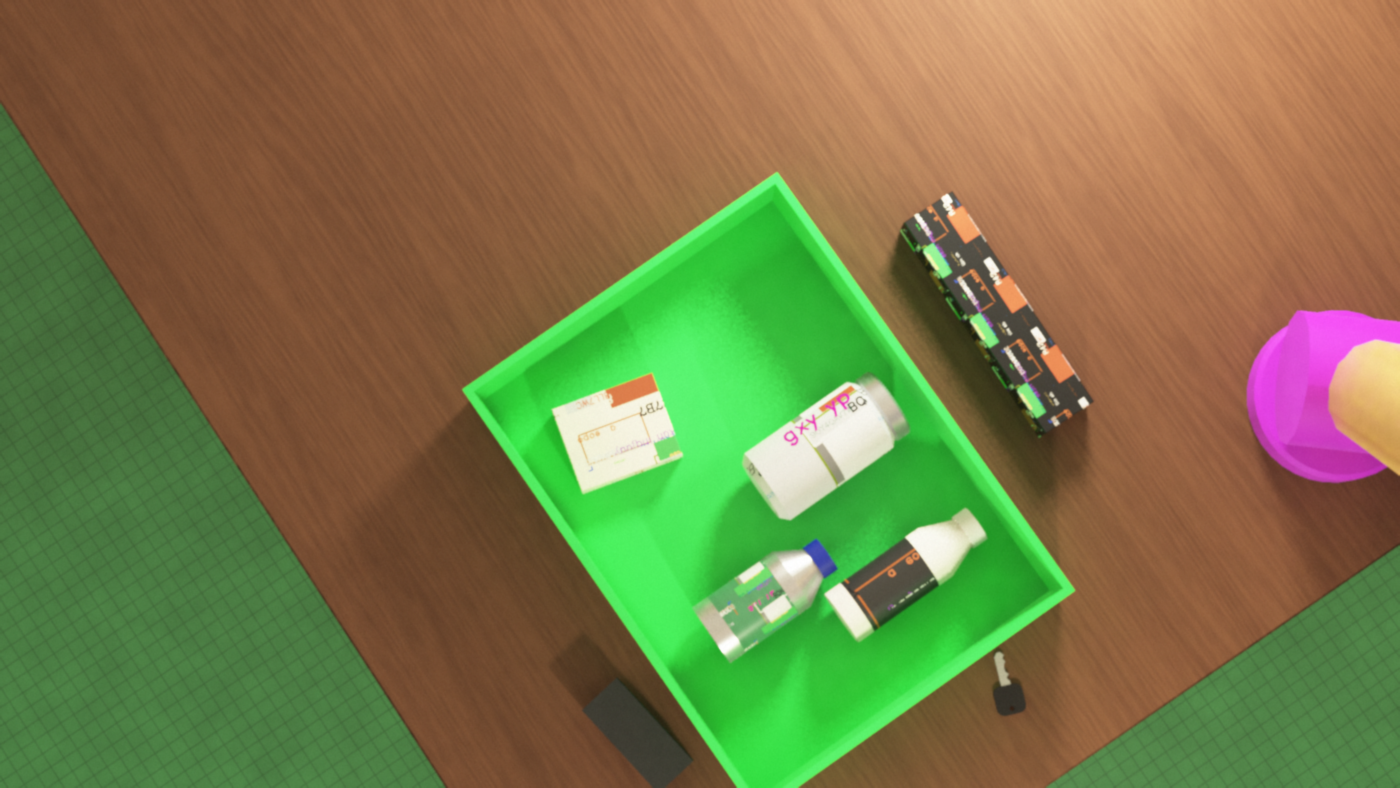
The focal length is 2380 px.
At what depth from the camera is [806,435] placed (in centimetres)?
186.4

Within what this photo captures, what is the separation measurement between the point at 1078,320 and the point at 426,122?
1.827 ft

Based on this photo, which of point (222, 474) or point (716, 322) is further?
point (222, 474)

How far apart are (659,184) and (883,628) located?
40.4 centimetres

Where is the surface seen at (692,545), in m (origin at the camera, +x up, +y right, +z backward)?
(-0.122, -0.006, -1.916)

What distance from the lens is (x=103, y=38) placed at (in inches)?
77.22

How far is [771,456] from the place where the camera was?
1.864m

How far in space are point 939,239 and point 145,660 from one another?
131.2cm

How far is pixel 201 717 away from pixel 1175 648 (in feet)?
4.358

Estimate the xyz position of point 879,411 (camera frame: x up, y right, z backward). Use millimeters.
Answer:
(-14, 141, -1868)

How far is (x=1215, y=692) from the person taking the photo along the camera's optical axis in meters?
2.808

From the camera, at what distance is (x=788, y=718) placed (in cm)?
190.1

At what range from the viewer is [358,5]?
77.34 inches

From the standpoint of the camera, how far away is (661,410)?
1900mm

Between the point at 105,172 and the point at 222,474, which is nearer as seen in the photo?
the point at 105,172

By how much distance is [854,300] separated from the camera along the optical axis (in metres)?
1.883

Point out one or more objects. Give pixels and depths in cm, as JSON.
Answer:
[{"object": "jar", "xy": [825, 445], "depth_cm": 186.0}, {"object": "key", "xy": [1007, 691], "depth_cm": 190.4}]
